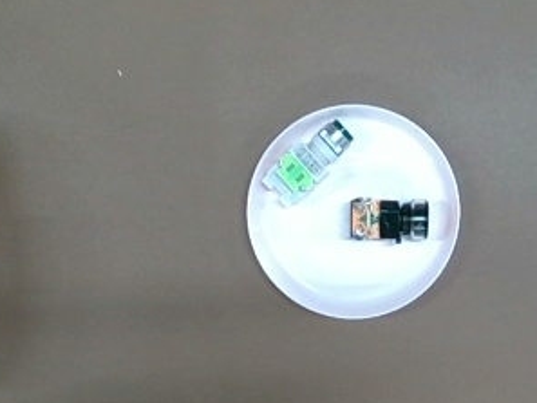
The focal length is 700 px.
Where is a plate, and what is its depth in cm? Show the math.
Pixel: (340, 277)
Endpoints: (353, 105), (353, 318)
Apparent span = 318 - 105 = 213 px
Actual span ≈ 18.4 cm
Depth = focal length * actual span / apparent span = 700 * 18.4 / 213 = 60.5 cm
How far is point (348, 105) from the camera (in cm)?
60.6
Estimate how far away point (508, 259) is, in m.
0.62
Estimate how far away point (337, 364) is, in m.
0.64
